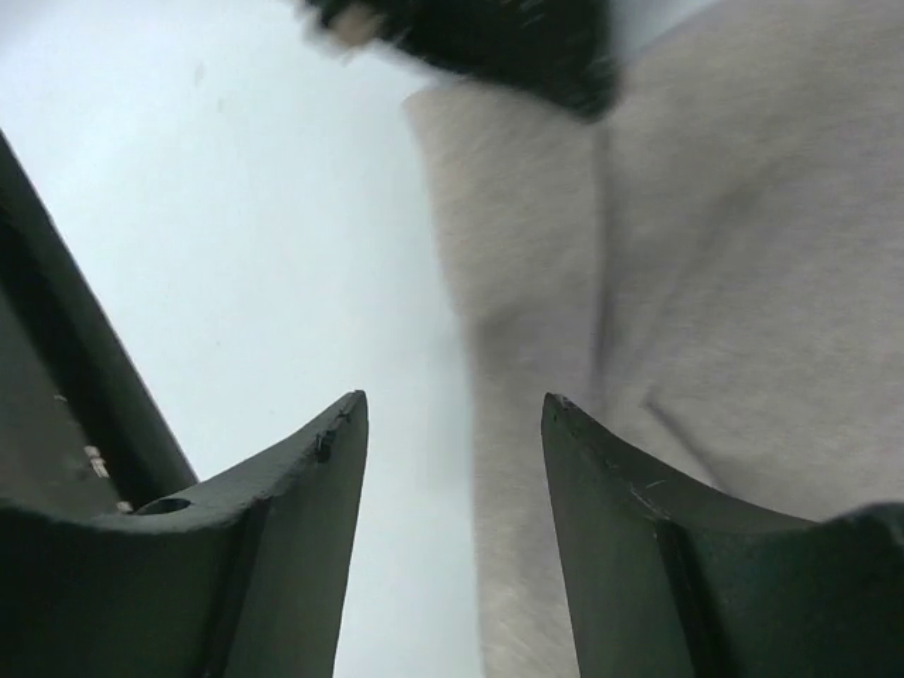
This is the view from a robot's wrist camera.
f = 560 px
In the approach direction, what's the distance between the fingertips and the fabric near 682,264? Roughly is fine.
about 6 cm

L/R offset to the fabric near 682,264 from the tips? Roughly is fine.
right: 8 cm

